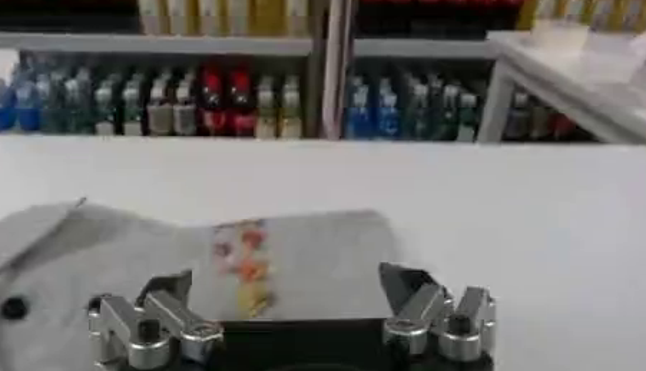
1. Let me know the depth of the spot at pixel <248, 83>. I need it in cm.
125.0 cm, roughly.
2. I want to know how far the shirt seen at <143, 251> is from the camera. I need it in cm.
Approximately 32.5 cm.
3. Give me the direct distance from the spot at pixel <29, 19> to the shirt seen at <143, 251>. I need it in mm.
They're about 1090 mm apart.
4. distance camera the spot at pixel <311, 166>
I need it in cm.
It's 45.9 cm away.
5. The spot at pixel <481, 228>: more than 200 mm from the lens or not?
yes
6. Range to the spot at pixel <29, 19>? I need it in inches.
Somewhere near 43.5 in.
